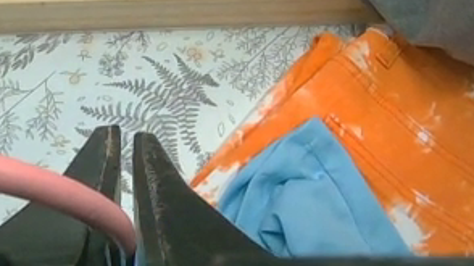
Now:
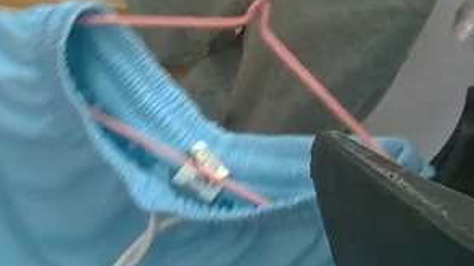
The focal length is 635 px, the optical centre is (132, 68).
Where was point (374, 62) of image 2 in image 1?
out of view
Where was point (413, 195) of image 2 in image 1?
on the gripper
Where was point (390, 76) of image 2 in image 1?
out of view
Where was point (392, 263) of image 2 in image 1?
on the gripper
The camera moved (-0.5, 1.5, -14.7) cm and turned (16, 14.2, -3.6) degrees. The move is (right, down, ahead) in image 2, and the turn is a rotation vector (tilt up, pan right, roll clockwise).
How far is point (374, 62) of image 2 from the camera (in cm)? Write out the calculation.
In image 1: out of view, so can't triangulate
Depth ≈ 48.6 cm
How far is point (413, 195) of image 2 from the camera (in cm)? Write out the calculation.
In image 1: it moves with the camera, so can't triangulate
Depth ≈ 10.1 cm
